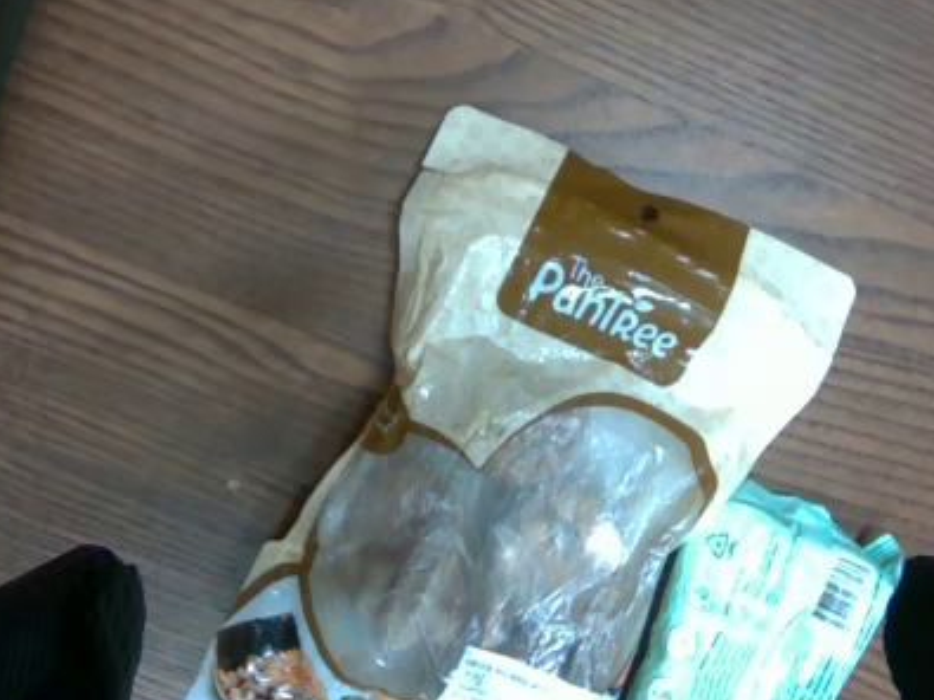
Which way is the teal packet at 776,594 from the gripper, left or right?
Right.
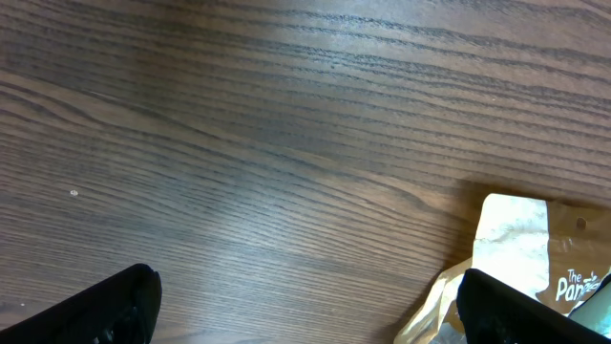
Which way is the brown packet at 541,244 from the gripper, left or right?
Right.
